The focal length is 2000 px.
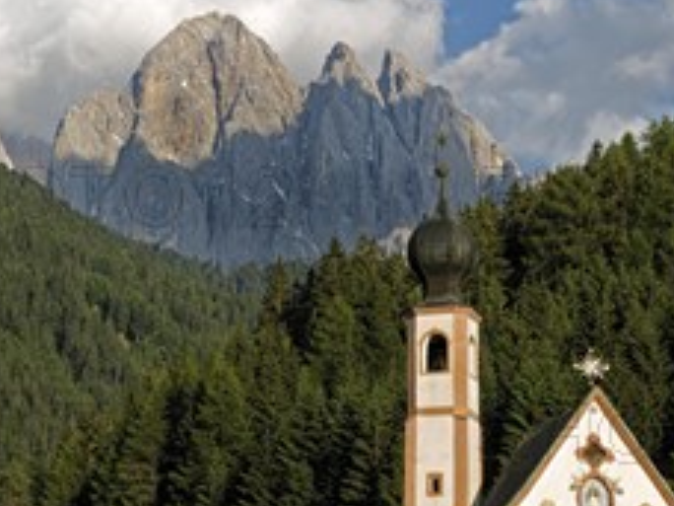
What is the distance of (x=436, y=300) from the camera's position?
72.1m

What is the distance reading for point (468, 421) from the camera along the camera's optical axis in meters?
70.9

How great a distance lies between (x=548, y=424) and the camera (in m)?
71.8

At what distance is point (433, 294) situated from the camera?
2879 inches

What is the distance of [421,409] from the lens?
7115 cm

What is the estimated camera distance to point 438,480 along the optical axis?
232 feet

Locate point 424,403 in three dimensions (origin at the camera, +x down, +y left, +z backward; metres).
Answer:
(5.35, -3.07, -71.16)

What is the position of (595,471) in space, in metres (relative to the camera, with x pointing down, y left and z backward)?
(7.15, -8.42, -65.99)

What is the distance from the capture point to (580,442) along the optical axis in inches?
2604

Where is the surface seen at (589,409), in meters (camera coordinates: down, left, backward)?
(5.16, -8.28, -66.44)

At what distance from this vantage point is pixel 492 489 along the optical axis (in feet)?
233

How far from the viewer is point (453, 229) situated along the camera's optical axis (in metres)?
72.6
